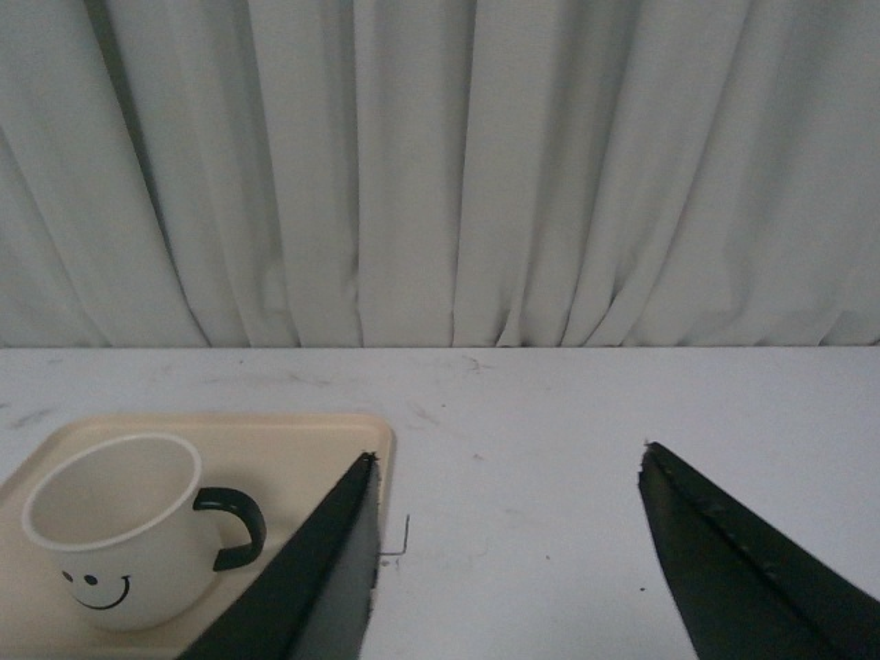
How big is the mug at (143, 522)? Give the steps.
Real size ≈ 11.9 cm
Edge pixels: (92, 447), (195, 599)
Size in pixels = √((195 − 92)² + (599 − 447)²) = 184 px
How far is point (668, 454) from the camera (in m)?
0.09
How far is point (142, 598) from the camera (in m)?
0.32
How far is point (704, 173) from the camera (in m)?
0.50
